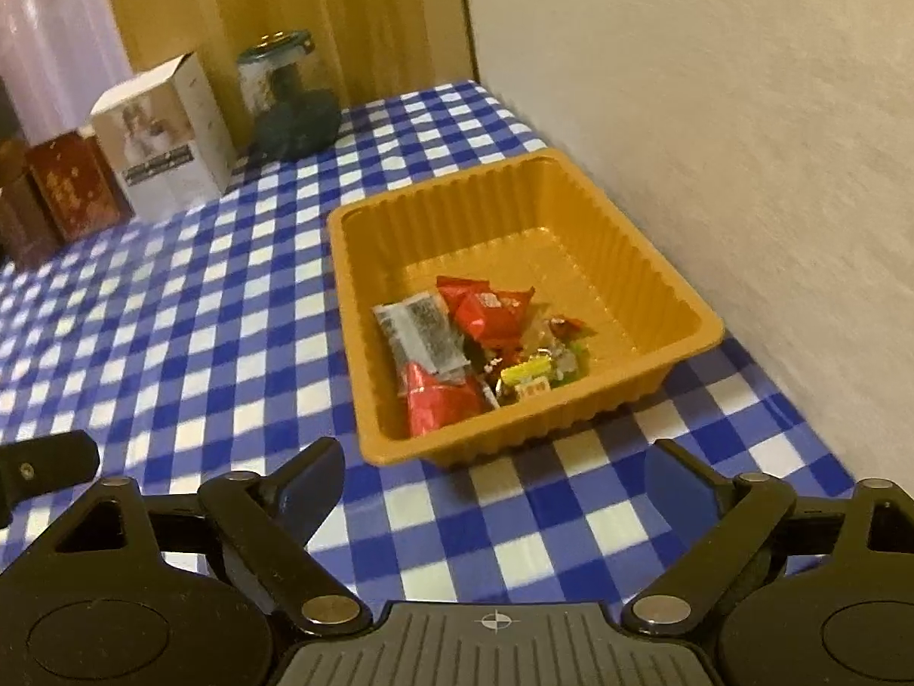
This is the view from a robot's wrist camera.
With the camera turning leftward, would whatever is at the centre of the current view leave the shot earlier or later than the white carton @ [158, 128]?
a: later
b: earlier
b
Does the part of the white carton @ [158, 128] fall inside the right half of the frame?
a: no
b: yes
a
